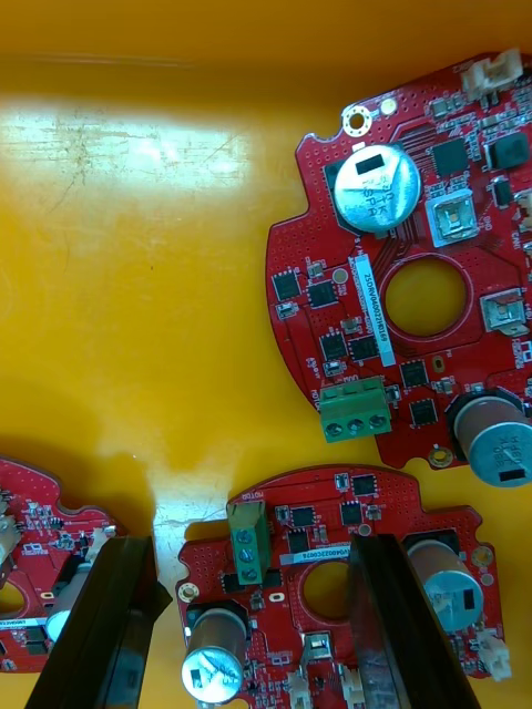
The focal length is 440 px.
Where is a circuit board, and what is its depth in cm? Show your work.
Position in the image: (326, 291)
Edge pixels: (399, 88), (399, 466)
Size in pixels = 466 − 88 = 378 px
Physical size ≈ 9.0 cm
Distance from the camera = focal length × physical size ÷ size in pixels = 440 × 9.0 ÷ 378 = 10.5 cm
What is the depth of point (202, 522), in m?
0.127
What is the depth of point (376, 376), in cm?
11.0
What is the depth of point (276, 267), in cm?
10.6
